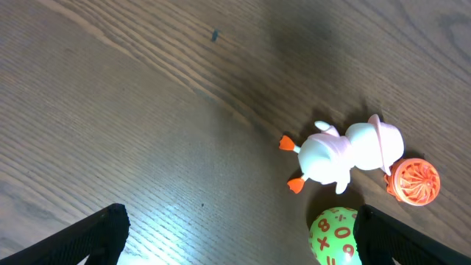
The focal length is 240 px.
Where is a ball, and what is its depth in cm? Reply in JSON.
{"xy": [333, 244], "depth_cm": 21.7}
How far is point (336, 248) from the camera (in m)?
0.214
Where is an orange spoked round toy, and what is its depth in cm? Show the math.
Position in the image: (413, 181)
Opposite edges: (399, 200), (429, 162)
Apparent size = sqrt((429 - 399)^2 + (200 - 162)^2) = 48 px
True size: about 5.4 cm
Distance from the camera = focal length * true size / apparent size = 240 * 5.4 / 48 = 27.0 cm
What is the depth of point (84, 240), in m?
0.072
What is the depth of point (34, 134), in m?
0.258
